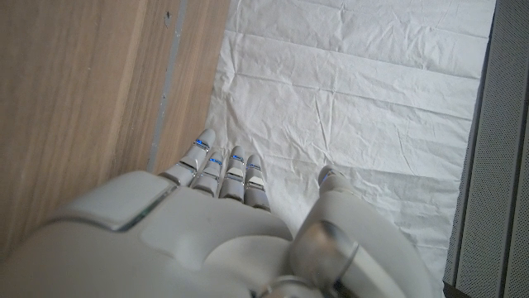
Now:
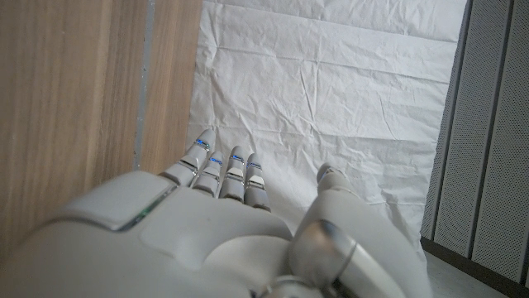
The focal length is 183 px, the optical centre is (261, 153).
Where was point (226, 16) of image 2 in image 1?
[245, 44]
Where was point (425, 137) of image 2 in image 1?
[446, 175]
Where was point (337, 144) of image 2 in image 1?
[352, 176]
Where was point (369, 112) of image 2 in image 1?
[386, 145]
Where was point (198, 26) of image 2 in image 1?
[219, 53]
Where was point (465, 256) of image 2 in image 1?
out of view
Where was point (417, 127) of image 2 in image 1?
[437, 164]
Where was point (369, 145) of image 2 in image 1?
[385, 179]
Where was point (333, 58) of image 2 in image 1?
[349, 89]
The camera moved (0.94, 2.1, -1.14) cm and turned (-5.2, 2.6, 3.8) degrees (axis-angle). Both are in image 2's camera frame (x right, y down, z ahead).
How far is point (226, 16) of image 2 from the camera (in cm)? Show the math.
Same point in image 1: (245, 44)
Lens distortion: small, but non-square pixels can throw off triangulation
Depth ≈ 51.1 cm
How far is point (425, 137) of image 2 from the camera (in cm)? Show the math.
Same point in image 1: (446, 175)
Lens distortion: small
Without the rotation = (446, 175) rotated by (5.2, -2.6, -3.8) degrees = (430, 146)
Disparity in y = 146 - 137 = 9 px, too small to triangulate
Depth ≈ 63.4 cm
